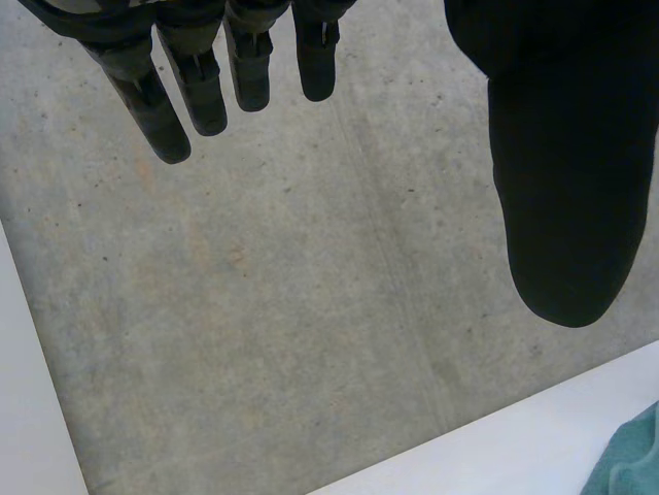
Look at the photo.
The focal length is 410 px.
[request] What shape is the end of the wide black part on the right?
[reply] It has a rounded, blunt tip.
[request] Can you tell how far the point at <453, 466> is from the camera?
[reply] ~607 millimeters.
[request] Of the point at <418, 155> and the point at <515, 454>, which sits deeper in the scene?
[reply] The point at <418, 155>.
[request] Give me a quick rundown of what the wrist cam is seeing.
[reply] The camera is looking past a black robotic hand at a mostly bare grey surface. White surfaces show along the left edge and the lower right. A bit of teal fabric pokes into the bottom right corner.
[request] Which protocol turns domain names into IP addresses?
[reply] DNS
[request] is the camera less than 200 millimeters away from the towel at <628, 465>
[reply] No.
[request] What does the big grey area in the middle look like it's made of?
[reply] It looks like concrete.
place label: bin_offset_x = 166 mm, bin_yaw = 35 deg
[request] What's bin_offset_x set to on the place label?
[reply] 166 mm
